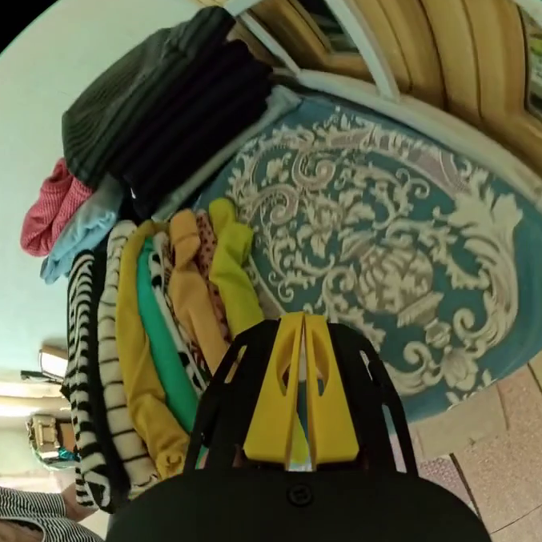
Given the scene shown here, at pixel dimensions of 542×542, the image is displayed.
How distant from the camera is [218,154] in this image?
0.432m

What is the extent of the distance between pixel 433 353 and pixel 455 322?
0.035 metres

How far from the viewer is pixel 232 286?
279 mm

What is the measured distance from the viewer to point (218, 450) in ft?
0.168

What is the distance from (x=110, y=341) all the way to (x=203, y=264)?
16.8 cm

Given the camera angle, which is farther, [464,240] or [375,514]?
[464,240]

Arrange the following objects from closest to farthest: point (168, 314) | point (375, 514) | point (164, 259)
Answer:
point (375, 514) < point (168, 314) < point (164, 259)

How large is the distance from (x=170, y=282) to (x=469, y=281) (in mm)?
350

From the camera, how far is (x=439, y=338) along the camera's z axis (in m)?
0.153

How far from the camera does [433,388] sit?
145 millimetres

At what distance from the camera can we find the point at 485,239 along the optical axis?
0.147 meters

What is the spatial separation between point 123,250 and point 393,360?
0.380 m

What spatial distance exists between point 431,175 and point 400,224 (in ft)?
0.239

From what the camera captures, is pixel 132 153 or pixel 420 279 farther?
pixel 132 153

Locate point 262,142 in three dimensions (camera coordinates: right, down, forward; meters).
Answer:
(-0.023, -0.250, 0.409)

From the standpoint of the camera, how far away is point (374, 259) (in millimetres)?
214

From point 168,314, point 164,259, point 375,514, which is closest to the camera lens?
point 375,514

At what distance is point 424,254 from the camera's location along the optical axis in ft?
0.600

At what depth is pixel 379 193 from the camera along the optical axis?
234 millimetres

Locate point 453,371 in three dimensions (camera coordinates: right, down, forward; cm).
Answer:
(15.8, 8.0, 13.9)

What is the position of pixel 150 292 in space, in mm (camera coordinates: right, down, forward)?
(-161, 22, 280)

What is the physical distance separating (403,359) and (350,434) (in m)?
0.151
